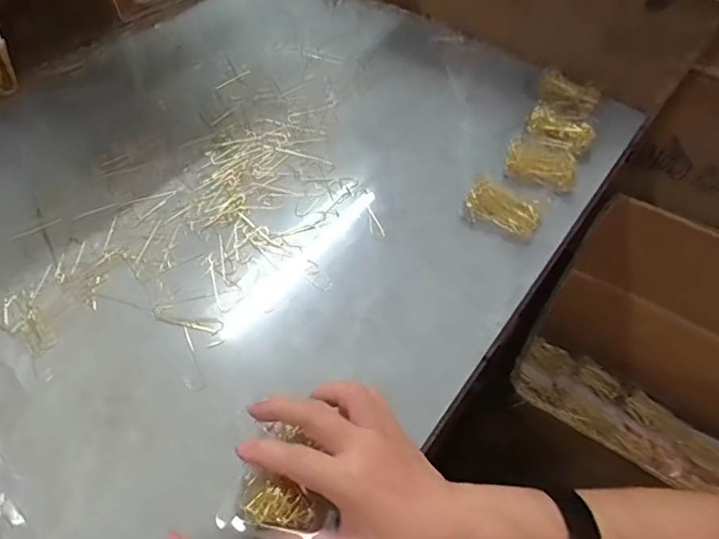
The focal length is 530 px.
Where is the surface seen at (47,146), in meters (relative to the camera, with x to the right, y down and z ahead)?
(-0.329, -0.130, 0.540)

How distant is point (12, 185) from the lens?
50.8cm

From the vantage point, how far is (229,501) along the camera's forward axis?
364 millimetres

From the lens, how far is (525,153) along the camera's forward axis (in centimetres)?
59.7

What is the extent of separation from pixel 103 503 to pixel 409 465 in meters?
0.209

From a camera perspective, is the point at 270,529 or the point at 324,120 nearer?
the point at 270,529

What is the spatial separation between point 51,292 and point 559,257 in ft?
1.584

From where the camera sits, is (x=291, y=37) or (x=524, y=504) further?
(x=291, y=37)

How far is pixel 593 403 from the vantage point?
2.895 feet

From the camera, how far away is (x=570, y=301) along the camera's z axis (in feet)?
2.848

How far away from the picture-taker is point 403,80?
69.1cm

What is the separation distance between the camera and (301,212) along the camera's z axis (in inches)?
20.88

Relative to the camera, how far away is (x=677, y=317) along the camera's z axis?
78.0 centimetres

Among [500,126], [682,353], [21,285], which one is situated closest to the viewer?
[21,285]

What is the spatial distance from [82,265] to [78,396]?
0.128 meters

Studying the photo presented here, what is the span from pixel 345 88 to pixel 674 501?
0.524 meters

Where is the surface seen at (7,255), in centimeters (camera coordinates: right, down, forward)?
(-32.0, -1.3, 46.3)

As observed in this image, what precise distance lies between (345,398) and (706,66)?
552 millimetres

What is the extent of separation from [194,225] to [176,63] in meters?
0.333

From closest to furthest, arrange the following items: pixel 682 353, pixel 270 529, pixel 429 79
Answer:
pixel 270 529 < pixel 429 79 < pixel 682 353

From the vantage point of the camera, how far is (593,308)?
2.802 feet

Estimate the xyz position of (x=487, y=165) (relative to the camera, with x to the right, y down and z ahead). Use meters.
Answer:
(0.134, -0.110, 0.573)

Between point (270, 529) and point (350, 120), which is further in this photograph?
point (350, 120)
